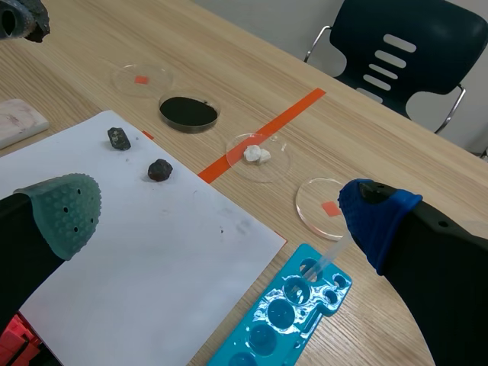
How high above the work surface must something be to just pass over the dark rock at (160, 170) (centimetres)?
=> 1.6 cm
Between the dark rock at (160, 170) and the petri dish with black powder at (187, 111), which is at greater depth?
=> the petri dish with black powder
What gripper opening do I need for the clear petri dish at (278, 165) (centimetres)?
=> 8.9 cm
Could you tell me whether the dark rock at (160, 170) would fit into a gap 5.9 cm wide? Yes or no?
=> yes
